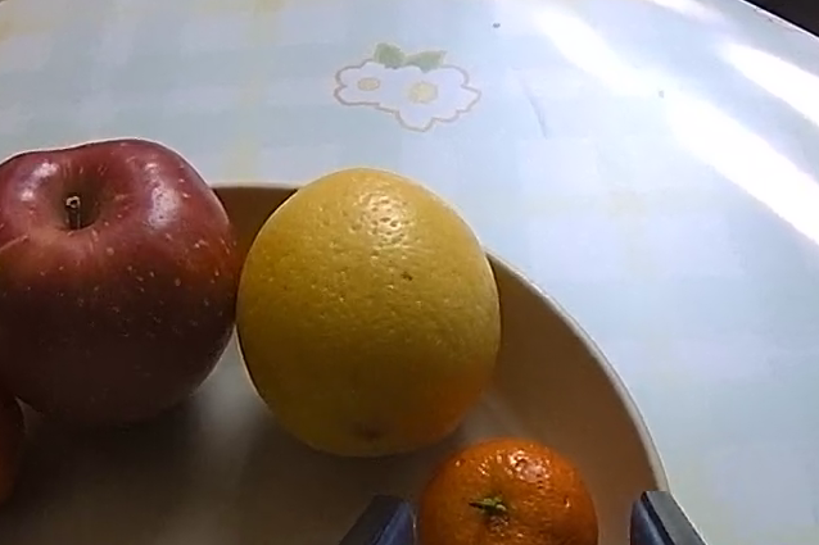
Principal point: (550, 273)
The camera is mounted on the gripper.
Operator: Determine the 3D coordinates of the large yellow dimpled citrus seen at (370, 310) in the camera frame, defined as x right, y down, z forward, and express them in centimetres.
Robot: (-2.9, 0.4, 18.0)
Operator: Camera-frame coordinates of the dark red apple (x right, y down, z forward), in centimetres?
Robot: (-8.3, -0.5, 17.3)
